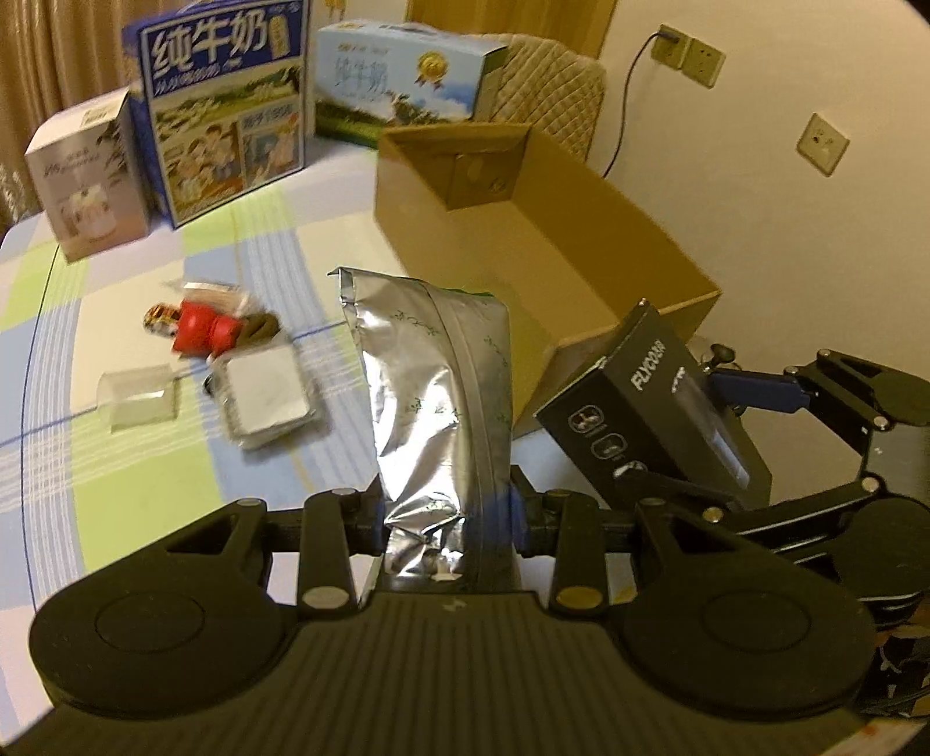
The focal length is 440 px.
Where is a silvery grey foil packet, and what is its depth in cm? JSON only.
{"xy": [434, 350], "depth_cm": 12.9}
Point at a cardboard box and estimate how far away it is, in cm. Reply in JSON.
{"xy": [492, 208], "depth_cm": 58.5}
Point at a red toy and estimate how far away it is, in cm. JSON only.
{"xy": [204, 332], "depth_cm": 35.1}
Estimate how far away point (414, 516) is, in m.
0.112
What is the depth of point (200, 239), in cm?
46.2
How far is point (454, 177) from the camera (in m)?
0.521
